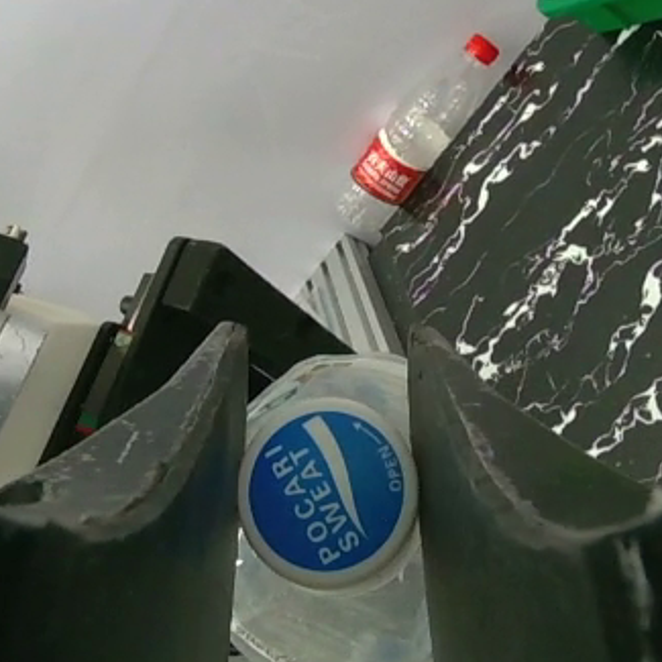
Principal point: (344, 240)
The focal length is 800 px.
- Tell me the x, y and z of the bottle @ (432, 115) as seen from the camera, in centimetres, with x right, y down, z forward.
= [8.9, -12.7, 80.4]
- Please provide the camera-relative position of the red label as an (x, y, z) triple in centimetres, using the convention x right, y down, z forward.
= [4.0, -6.5, 80.6]
